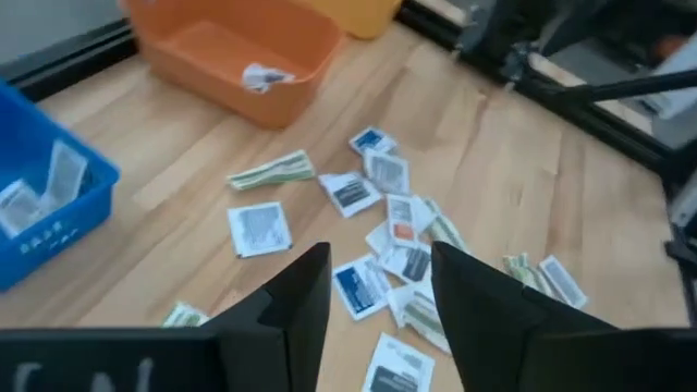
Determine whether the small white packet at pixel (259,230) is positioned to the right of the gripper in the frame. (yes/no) no
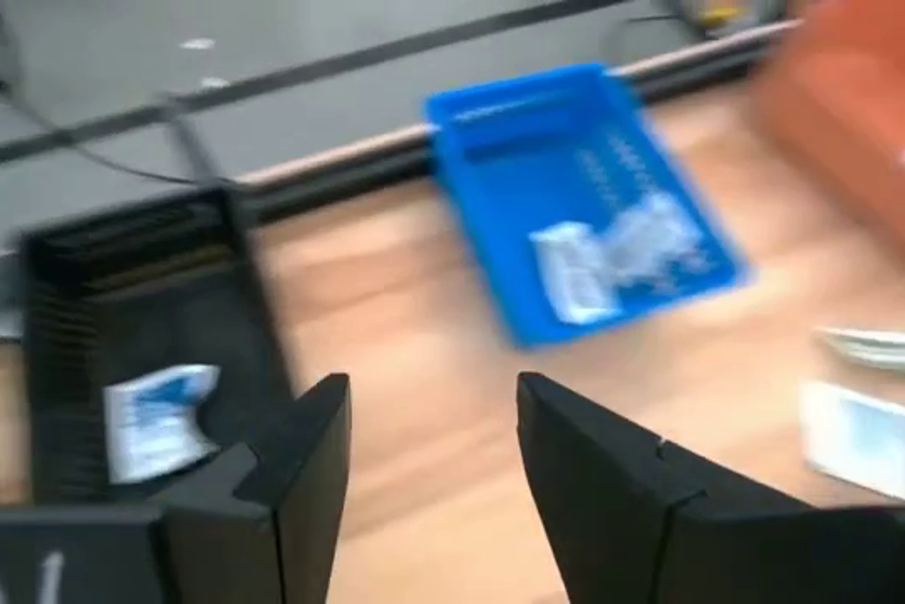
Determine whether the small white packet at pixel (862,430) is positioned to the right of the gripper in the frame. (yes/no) yes
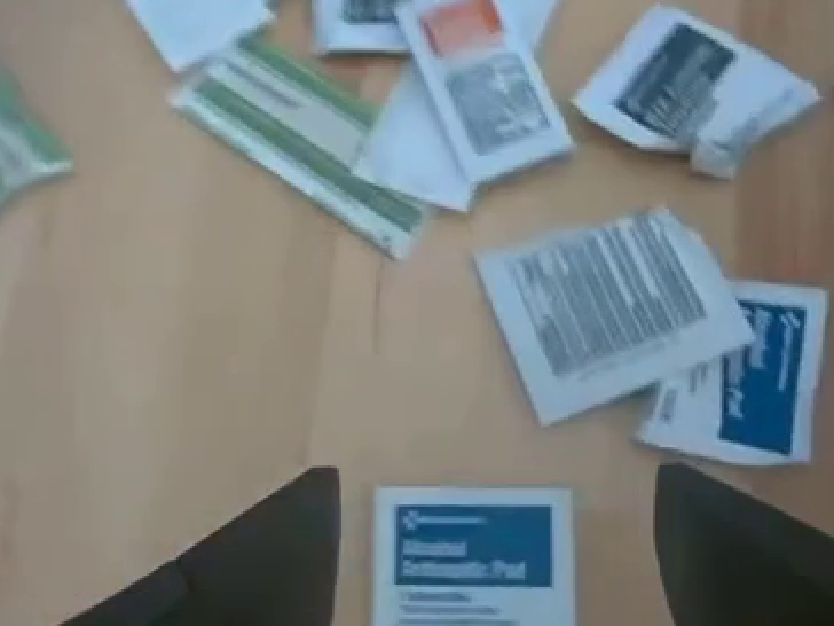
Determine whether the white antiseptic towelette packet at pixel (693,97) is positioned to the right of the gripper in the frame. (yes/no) yes
